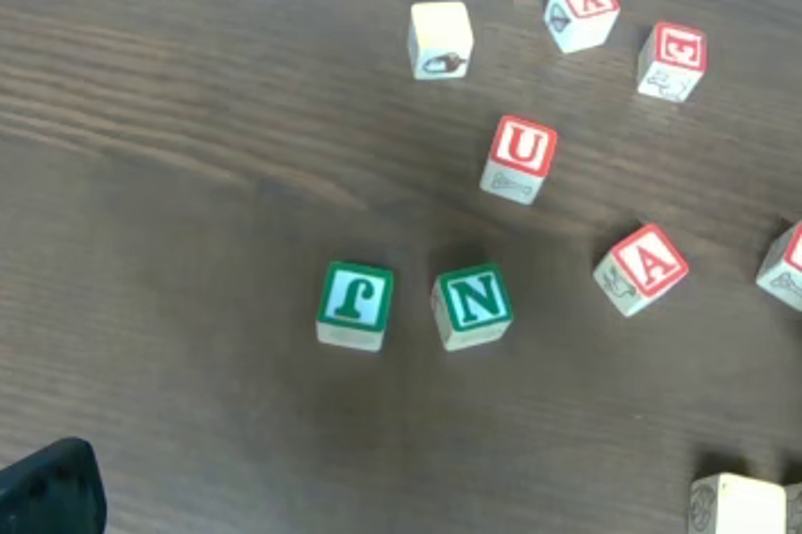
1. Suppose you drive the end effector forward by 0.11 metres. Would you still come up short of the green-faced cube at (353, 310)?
yes
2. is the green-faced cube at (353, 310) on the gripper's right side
no
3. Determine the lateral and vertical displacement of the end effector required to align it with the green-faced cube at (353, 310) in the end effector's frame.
0.044 metres to the left and 0.106 metres down
